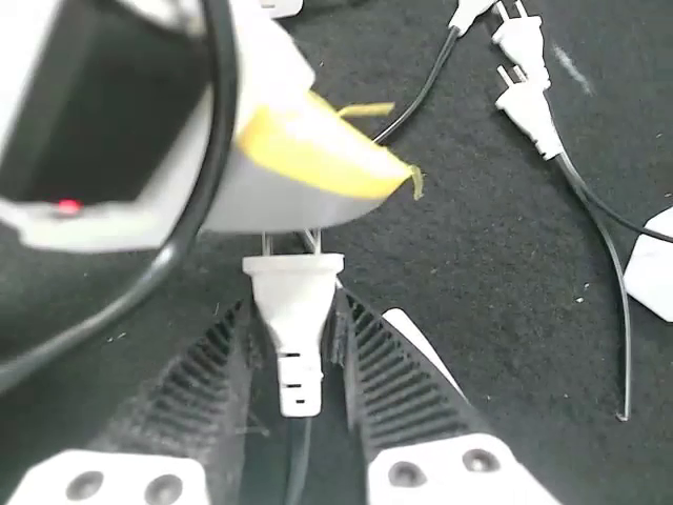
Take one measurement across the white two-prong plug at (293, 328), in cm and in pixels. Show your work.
Actual size ≈ 4.1 cm
Edges: (293, 255), (293, 417)
Apparent size = 417 - 255 = 162 px
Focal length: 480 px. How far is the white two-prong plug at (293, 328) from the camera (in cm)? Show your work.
Distance from the camera = focal length * actual size / apparent size = 480 * 4.1 / 162 = 12.1 cm
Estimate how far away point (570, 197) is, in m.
0.23
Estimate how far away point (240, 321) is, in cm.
11.1
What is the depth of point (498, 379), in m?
0.20
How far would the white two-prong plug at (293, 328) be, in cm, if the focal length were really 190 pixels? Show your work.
Distance from the camera = focal length * actual size / apparent size = 190 * 4.1 / 162 = 4.8 cm
